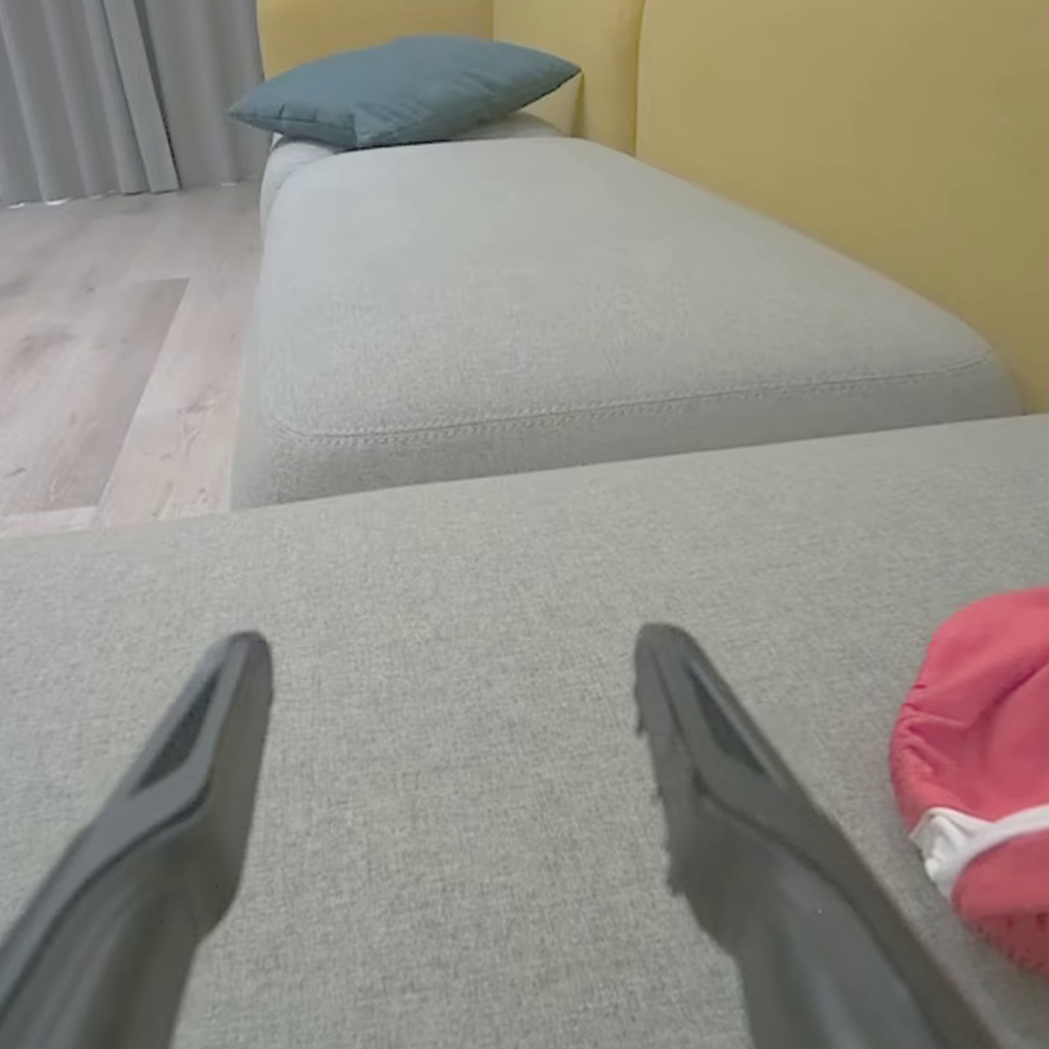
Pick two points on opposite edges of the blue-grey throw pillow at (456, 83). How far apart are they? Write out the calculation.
Real size: about 64.5 cm
Endpoints: (233, 115), (577, 66)
Size in pixels = sqrt((577 - 233)^2 + (115 - 66)^2) = 347 px
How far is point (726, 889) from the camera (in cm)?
8.0
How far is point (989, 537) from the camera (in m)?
0.346
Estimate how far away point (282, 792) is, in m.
0.264
